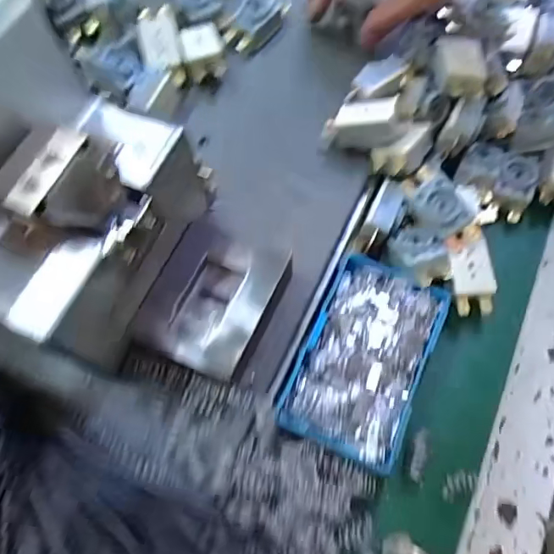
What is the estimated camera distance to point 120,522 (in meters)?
0.24

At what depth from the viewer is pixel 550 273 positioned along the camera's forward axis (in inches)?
12.60

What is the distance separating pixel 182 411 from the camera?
256mm

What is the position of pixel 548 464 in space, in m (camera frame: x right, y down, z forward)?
(0.156, 0.108, 0.271)

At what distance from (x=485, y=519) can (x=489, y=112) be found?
0.874ft

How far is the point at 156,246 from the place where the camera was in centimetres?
25.7

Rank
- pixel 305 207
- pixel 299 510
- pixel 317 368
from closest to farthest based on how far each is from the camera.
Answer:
pixel 299 510 → pixel 317 368 → pixel 305 207

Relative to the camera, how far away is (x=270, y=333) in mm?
279

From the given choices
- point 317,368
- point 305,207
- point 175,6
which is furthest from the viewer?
point 175,6

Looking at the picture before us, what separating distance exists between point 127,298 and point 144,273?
0.64 inches

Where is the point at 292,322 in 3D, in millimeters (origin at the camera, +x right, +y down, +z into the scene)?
(9, 27, 285)

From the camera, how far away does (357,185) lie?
1.047 feet

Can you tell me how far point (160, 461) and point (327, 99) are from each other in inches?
10.68

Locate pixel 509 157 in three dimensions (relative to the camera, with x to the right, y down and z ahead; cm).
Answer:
(16.7, -8.5, 33.8)

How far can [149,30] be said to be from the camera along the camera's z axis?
350mm

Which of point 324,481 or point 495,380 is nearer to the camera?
point 324,481

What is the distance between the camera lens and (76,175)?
213 millimetres

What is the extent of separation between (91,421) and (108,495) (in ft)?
0.14

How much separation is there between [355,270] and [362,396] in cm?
7.9

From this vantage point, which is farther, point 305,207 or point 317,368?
point 305,207

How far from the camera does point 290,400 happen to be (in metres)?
0.27

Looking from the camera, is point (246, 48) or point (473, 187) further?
point (246, 48)

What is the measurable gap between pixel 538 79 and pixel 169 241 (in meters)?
0.30
